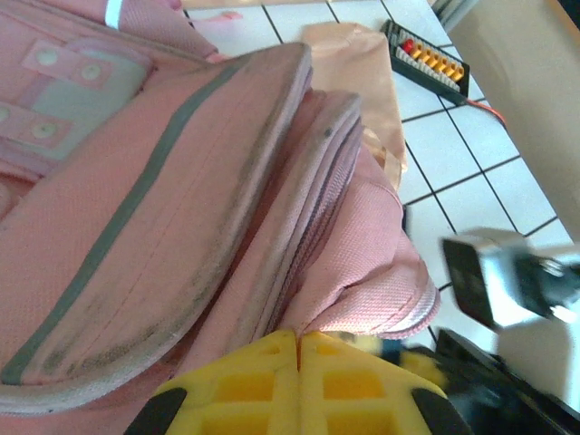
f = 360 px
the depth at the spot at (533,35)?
51.9 cm
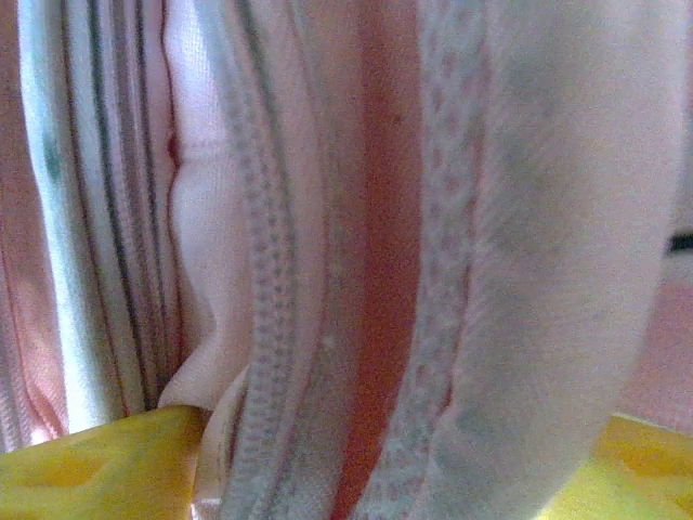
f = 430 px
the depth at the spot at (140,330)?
9.7 cm
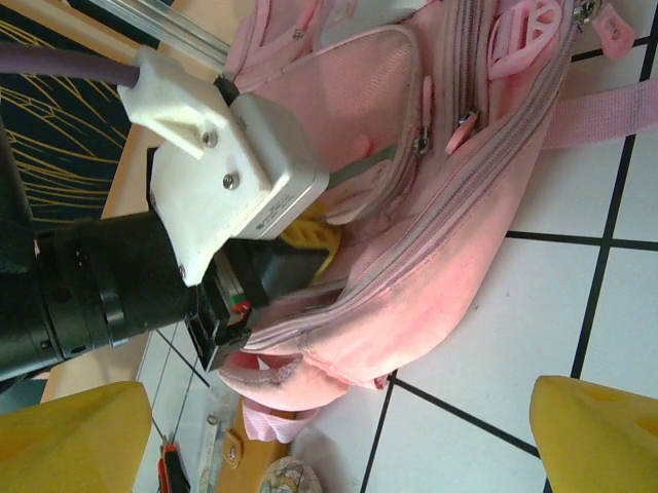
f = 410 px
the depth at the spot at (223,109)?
14.1 cm
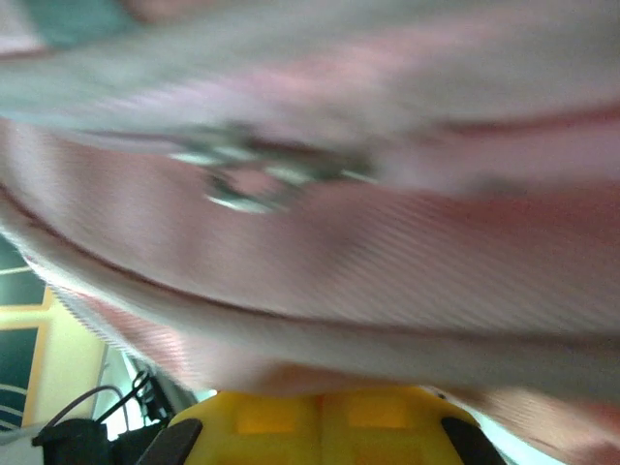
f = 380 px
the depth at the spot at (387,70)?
7.4 cm
